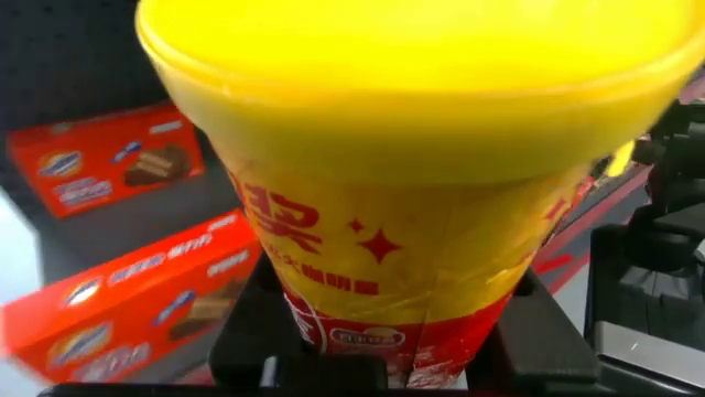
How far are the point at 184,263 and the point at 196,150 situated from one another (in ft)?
0.683

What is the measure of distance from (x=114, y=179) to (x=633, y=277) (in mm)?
583

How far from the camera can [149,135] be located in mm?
379

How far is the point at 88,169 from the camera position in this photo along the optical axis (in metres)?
0.357

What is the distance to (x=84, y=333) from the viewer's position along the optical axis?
0.221 m

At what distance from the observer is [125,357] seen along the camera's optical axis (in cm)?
25.5

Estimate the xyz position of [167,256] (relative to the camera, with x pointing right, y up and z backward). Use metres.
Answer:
(-0.130, -0.038, -0.256)

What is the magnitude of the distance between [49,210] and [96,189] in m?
0.047

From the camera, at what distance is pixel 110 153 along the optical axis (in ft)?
1.190

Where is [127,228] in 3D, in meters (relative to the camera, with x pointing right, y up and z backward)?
(-0.244, -0.028, -0.392)

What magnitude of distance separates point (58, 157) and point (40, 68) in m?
0.078

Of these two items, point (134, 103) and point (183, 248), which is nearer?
point (183, 248)

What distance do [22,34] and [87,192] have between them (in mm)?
146

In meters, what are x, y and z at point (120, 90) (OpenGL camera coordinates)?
(-0.236, 0.114, -0.368)

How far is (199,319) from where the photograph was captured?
284mm

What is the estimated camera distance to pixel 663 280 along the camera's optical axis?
403mm

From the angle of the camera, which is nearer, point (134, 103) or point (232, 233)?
point (232, 233)

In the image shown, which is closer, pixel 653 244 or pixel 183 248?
pixel 183 248

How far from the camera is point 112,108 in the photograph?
1.220 ft

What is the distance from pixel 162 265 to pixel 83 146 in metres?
0.185

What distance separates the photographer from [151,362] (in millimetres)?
276
